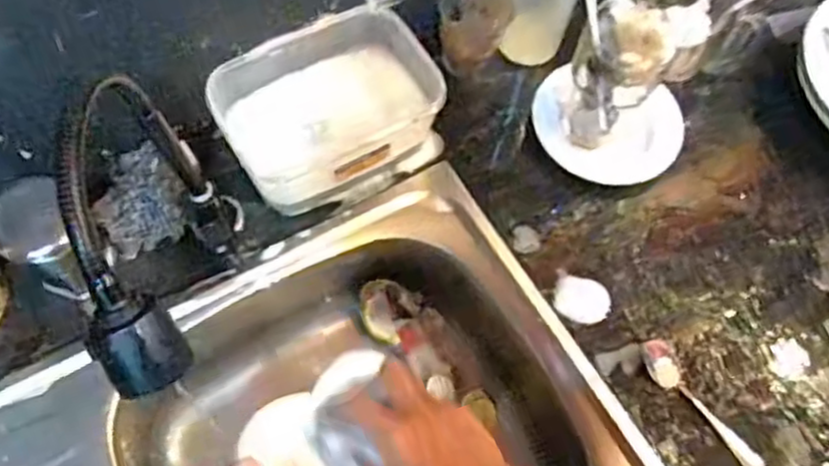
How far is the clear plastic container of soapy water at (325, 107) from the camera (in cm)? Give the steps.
Endpoints: (236, 160), (432, 58)
Real span ≈ 21.0 cm
Apparent span = √((432 − 236)² + (160 − 58)²) = 221 px
Focal length ≈ 700 px
Distance = focal length × real span ÷ apparent span = 700 × 21.0 ÷ 221 = 66.5 cm
